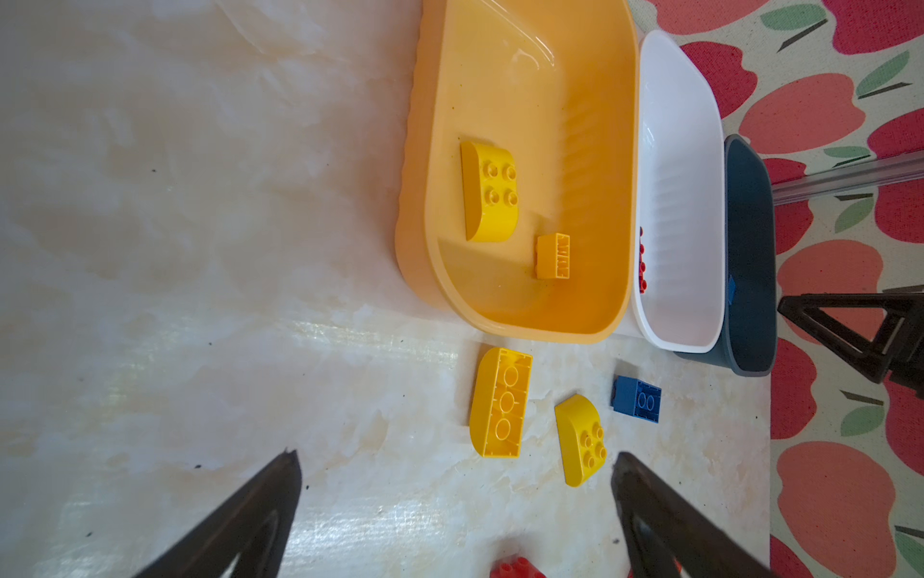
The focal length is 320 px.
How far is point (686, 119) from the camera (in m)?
0.339
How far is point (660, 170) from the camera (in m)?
0.368
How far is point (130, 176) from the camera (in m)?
0.136
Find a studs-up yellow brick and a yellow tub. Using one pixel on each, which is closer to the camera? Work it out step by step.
Studs-up yellow brick: at (489, 169), depth ≈ 21.1 cm
Yellow tub: at (527, 69), depth ≈ 26.5 cm
Compare the depths: 21.1 < 26.5
Closer to the camera: studs-up yellow brick
